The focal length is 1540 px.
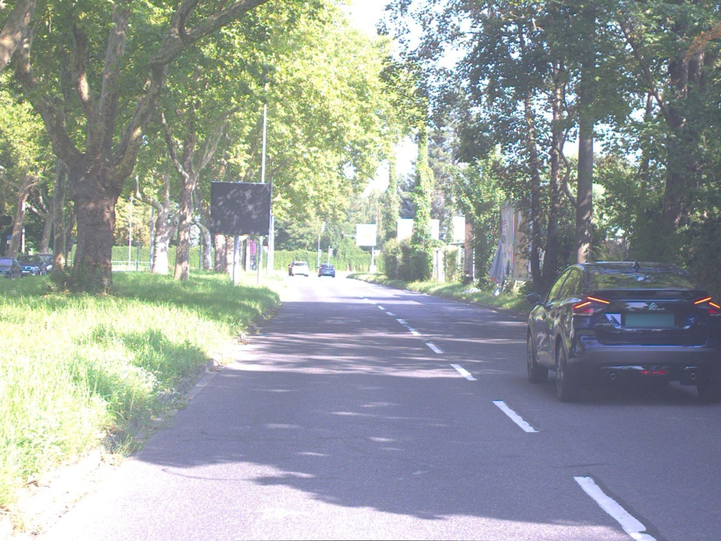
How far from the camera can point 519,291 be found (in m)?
52.1

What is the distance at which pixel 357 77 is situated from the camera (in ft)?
190

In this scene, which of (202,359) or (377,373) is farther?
(377,373)

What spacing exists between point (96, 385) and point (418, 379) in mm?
7598

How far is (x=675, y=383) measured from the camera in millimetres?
15604

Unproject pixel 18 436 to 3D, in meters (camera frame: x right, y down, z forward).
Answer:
(-2.26, 1.09, 10.21)

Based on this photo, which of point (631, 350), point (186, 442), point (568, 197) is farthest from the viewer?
point (568, 197)

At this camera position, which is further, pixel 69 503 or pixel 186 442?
pixel 186 442

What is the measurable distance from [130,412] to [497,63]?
91.2 ft

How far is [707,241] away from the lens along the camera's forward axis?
26.8 meters

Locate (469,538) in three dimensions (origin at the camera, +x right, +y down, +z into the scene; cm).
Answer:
(63, 154, 894)

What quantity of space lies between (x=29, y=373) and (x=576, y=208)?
31.6m

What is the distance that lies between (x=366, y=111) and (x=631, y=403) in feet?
136

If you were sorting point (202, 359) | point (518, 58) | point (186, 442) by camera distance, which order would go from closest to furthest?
point (186, 442), point (202, 359), point (518, 58)

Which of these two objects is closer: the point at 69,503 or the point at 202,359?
the point at 69,503

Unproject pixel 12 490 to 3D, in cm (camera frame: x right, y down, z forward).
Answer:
(-201, 126, 893)

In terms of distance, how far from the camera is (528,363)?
23197mm

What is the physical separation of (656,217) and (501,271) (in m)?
27.8

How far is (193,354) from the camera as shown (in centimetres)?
1937

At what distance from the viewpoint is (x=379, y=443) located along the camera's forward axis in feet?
43.4

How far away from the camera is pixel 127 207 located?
119 feet

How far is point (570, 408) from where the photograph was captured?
16.3 meters

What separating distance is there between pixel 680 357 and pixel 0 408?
7574 mm
